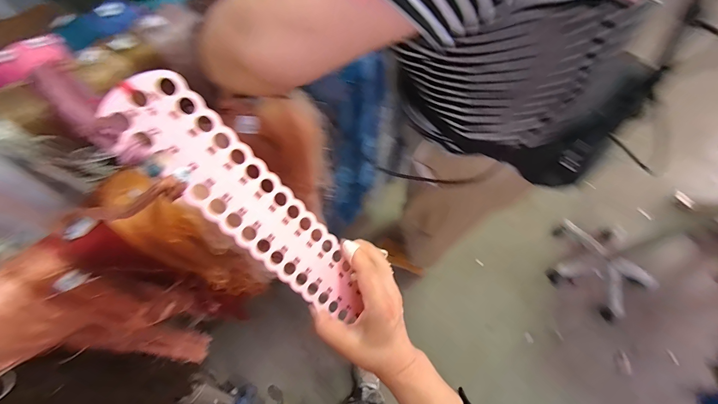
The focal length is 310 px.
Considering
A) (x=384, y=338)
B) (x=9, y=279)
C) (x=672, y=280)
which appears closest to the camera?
(x=384, y=338)

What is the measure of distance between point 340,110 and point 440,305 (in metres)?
0.802

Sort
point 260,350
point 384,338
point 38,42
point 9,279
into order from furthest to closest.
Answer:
point 260,350 → point 38,42 → point 9,279 → point 384,338

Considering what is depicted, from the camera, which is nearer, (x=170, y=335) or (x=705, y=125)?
(x=170, y=335)

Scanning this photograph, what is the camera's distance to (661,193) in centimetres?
153.2

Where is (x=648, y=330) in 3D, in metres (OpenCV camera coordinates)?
(1.228, 0.546, 1.335)

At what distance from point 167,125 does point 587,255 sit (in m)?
1.656

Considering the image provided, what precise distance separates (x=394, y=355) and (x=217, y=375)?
3.691ft

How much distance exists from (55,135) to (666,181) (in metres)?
2.175

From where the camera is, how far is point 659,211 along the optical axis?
1536 millimetres

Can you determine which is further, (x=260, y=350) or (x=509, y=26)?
(x=260, y=350)

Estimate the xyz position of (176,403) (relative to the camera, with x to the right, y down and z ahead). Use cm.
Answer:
(-38.2, 42.3, 66.1)

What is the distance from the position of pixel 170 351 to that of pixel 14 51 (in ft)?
1.949

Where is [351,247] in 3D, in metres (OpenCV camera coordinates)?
(-0.007, 0.043, 0.297)

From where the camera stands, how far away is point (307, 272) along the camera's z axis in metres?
0.279

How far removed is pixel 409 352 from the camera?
287 mm

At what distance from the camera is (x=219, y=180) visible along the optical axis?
234 mm

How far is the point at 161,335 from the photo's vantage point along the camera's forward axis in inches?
24.35

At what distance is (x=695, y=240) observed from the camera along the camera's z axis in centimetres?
130.5

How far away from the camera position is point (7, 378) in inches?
12.90

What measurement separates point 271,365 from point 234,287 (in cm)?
65.6

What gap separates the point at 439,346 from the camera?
103.2 centimetres

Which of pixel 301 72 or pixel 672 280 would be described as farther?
pixel 672 280
